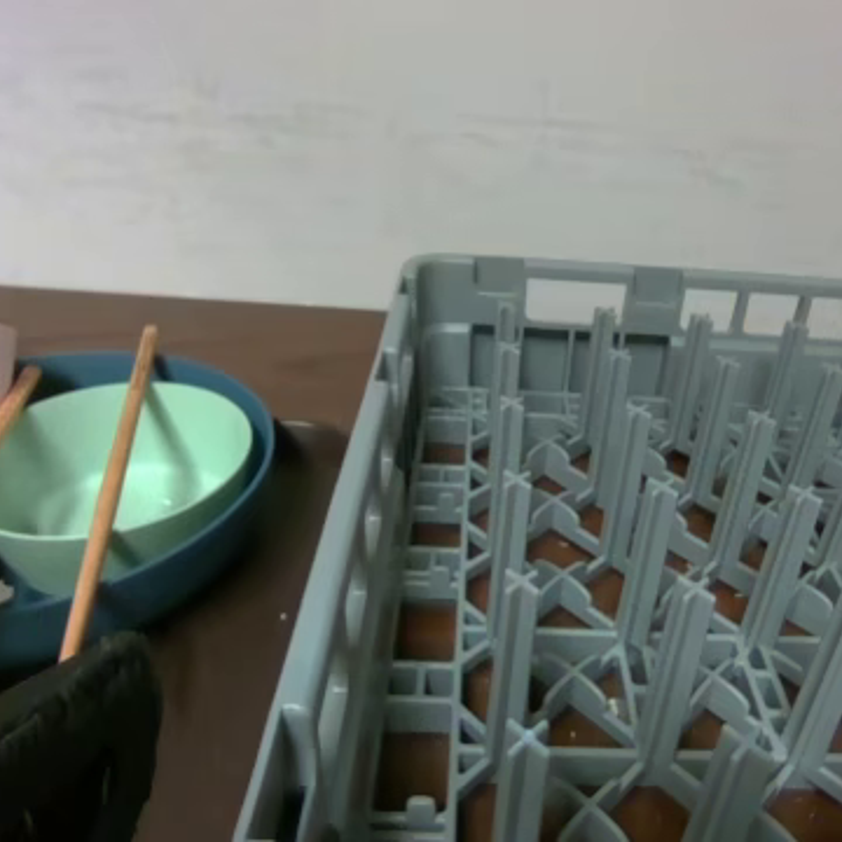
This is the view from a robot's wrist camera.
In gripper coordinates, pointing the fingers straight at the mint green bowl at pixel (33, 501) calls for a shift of 225 mm left and 108 mm down.
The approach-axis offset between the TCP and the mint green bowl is 227 mm.
